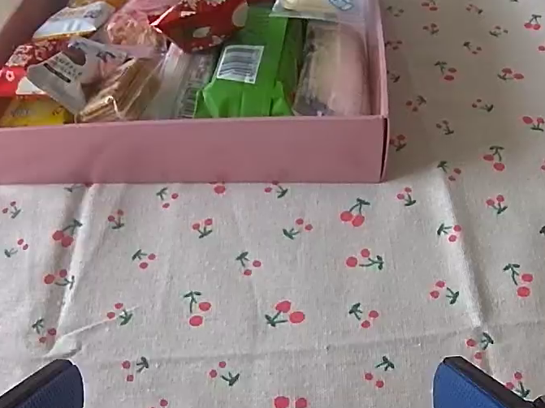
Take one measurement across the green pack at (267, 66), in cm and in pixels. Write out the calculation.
Physical size ≈ 4.2 cm
Edge pixels: (219, 59), (297, 71)
Apparent size = √((297 - 219)² + (71 - 59)²) = 79 px
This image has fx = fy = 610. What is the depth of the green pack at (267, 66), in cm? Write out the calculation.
Depth = focal length · physical size / apparent size = 610 · 4.2 / 79 = 32.4 cm
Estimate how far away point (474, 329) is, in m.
0.251
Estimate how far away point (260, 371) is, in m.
0.253
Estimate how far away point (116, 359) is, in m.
0.265
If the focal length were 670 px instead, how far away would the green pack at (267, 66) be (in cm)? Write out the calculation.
Depth = focal length · physical size / apparent size = 670 · 4.2 / 79 = 35.6 cm
